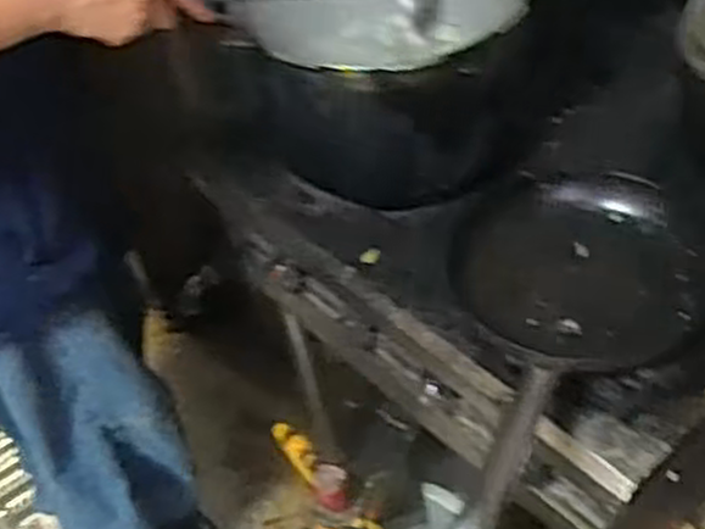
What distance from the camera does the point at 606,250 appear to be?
107.5 cm

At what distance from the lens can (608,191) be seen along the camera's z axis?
1.066m

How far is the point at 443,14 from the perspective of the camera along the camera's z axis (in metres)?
1.103

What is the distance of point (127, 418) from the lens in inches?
51.48

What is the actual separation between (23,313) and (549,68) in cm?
90.4

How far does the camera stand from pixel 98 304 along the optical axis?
1192 mm

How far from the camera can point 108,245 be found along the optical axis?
1145 millimetres

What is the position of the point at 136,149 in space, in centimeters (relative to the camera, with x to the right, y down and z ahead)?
(-36.8, -19.6, 176.7)

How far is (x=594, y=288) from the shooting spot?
106.5 centimetres

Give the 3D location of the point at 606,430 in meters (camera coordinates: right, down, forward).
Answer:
(0.251, 0.163, 0.898)

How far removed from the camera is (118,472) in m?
1.333

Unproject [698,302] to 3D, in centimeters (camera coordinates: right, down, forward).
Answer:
(37.8, 4.2, 99.6)

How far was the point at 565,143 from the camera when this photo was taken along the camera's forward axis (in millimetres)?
1277
